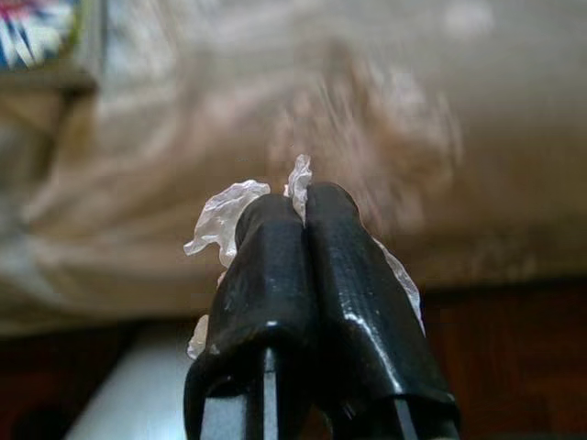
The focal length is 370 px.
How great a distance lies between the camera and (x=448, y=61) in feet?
0.603

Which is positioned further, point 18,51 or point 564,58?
point 564,58

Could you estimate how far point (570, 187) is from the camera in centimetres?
19.0

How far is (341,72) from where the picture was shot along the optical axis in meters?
0.180

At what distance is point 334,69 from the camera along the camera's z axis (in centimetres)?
18.0

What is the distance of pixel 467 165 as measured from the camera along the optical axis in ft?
0.599

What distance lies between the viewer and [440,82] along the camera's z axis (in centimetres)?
18.2

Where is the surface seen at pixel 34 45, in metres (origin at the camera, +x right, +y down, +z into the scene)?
(-0.111, -0.074, 0.159)

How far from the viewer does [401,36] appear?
0.186 metres

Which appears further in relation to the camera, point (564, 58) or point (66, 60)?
point (564, 58)

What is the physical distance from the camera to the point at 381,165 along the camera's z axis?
179mm

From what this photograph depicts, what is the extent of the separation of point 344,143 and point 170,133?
0.267 feet

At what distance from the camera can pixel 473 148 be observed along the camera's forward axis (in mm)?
182

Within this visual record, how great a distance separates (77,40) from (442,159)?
0.585ft

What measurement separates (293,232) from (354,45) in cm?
14.8

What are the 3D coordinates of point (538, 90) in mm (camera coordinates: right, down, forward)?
(123, -63, 182)

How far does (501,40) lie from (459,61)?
0.026 meters

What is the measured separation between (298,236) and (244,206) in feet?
0.202

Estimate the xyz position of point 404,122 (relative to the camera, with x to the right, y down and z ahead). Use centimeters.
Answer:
(5.5, -4.6, 17.9)
